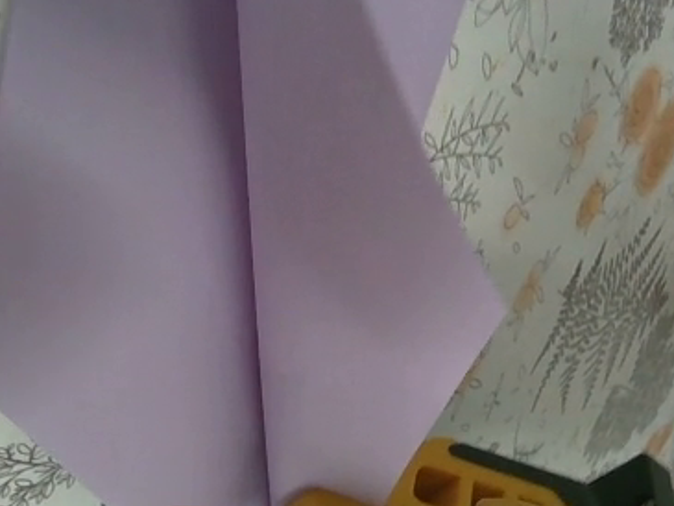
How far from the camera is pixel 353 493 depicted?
150 millimetres

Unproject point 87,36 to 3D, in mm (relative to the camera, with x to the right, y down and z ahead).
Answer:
(-35, -30, 102)

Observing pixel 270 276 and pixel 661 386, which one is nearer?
pixel 270 276

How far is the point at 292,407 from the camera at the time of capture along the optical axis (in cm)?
14.2

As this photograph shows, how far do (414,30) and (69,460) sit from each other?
0.11 metres

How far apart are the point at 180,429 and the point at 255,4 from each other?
3.14 inches

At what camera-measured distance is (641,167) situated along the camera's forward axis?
28.9 cm

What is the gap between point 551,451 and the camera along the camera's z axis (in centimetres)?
35.7

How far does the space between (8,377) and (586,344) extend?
0.888 ft

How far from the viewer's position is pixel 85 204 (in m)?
0.11

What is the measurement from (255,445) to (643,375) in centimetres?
35.1

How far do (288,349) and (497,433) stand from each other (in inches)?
6.98

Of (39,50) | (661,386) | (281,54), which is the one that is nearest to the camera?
(39,50)

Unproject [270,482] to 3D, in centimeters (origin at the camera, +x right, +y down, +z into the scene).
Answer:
(-1.4, 4.8, 15.0)

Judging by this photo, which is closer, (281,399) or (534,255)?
(281,399)

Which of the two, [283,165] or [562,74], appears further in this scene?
[562,74]

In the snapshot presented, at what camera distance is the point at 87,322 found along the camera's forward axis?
4.70 inches

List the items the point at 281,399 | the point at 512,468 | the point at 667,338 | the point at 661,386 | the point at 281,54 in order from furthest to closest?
the point at 661,386 > the point at 667,338 > the point at 512,468 > the point at 281,399 > the point at 281,54

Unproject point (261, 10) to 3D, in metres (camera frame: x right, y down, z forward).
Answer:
(-0.012, -0.038, 0.115)

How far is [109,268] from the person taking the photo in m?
0.12

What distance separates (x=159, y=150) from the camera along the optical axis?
0.12 m

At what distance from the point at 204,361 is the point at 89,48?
61 mm

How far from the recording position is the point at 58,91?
102 mm
